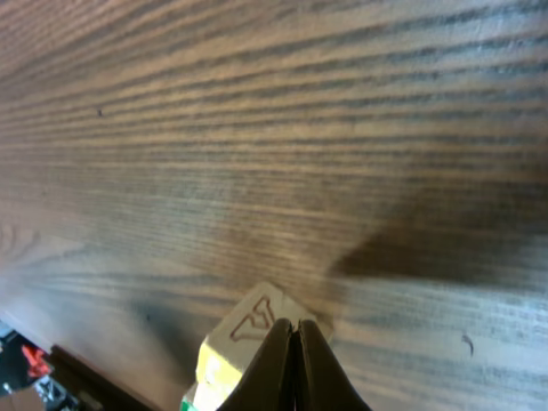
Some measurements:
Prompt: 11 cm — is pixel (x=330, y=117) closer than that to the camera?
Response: Yep.

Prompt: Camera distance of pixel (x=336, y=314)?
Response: The estimated depth of pixel (x=336, y=314) from the camera is 11.3 cm.

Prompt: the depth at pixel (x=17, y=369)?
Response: The estimated depth of pixel (x=17, y=369) from the camera is 320.7 cm.

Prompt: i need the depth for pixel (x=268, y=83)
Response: The distance between the lens and pixel (x=268, y=83) is 8.4 cm.

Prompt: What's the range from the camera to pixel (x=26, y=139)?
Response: In camera coordinates, pixel (x=26, y=139) has a depth of 18.5 cm.

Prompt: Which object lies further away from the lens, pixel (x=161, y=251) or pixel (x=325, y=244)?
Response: Between pixel (x=325, y=244) and pixel (x=161, y=251), the one that lies farther from the camera is pixel (x=161, y=251).

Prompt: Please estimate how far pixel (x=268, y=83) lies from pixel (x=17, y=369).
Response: As the crow flies, pixel (x=268, y=83) to pixel (x=17, y=369) is 404.0 cm.

